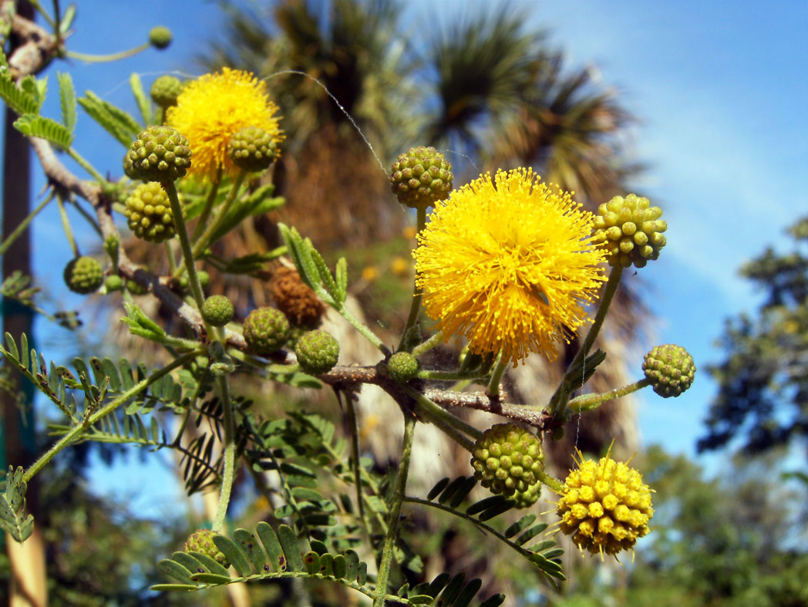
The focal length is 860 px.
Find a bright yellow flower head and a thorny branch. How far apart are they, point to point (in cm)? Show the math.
Bright yellow flower head: at (508, 264), depth ≈ 5.4 cm
Thorny branch: at (185, 311), depth ≈ 6.2 cm
Gap in the image plane ≈ 2.3 cm
Depth gap = 6.2 − 5.4 = 0.8 cm
Total distance = √(gap in the image plane² + depth gap²) = √(2.3² + 0.8²) = 2.4 cm
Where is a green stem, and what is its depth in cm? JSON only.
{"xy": [105, 413], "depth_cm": 5.3}
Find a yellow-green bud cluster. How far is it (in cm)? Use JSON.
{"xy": [604, 506], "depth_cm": 5.0}
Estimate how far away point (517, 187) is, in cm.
5.7
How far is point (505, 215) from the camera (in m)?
0.056
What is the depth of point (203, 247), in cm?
6.6
